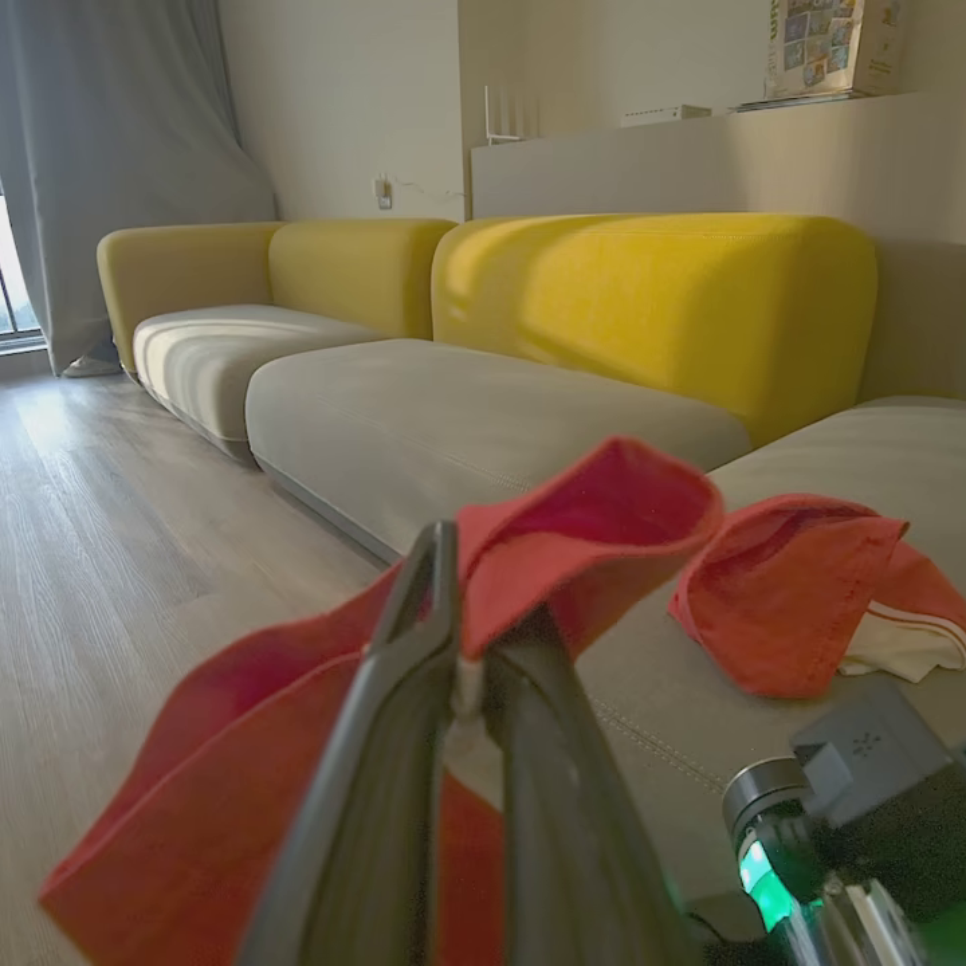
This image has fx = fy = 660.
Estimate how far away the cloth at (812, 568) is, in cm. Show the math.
Real size ≈ 13.2 cm
Edges: (801, 493), (830, 678)
Apparent size = √((830 - 801)² + (678 - 493)²) = 187 px
Distance from the camera = focal length · real size / apparent size = 660 · 13.2 / 187 = 46.6 cm
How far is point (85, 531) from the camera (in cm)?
157.6
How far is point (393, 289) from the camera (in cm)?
204.2
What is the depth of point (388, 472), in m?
1.161
